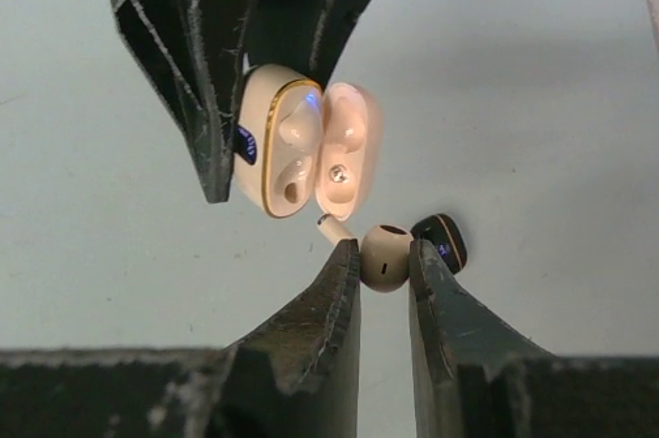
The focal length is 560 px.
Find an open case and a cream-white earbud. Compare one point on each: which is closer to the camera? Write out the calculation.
Open case: pixel (287, 144), depth ~ 18.9 cm
Cream-white earbud: pixel (385, 260), depth ~ 14.4 cm
Depths: 14.4 < 18.9
Closer: cream-white earbud
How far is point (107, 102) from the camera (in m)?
0.378
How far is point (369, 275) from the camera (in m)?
0.144
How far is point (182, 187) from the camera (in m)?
0.395
